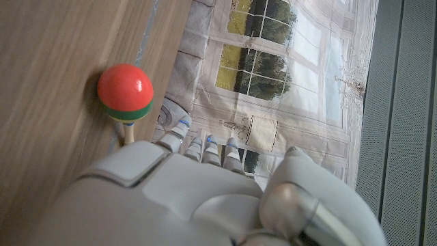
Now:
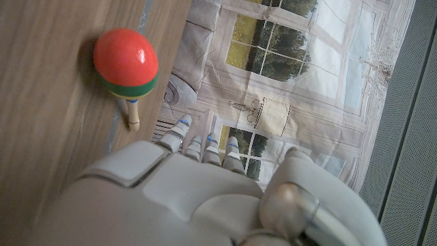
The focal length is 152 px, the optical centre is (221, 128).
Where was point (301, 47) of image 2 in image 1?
[282, 69]
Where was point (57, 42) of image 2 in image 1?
[70, 78]
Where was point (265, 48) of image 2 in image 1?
[250, 72]
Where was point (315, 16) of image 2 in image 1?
[292, 43]
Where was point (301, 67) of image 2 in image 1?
[284, 87]
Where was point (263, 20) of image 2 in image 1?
[246, 48]
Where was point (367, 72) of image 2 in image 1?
[343, 88]
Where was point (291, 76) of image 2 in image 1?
[276, 95]
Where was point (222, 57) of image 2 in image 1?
[212, 81]
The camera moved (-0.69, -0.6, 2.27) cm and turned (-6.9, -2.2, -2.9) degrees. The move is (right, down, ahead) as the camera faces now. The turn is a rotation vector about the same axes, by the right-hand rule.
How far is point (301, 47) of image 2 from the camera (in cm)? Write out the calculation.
In image 1: (282, 69)
Lens distortion: small, but non-square pixels can throw off triangulation
Depth by eye ≈ 50.0 cm
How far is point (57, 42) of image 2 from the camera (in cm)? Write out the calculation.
In image 1: (70, 78)
Lens distortion: small, but non-square pixels can throw off triangulation
Depth by eye ≈ 10.9 cm
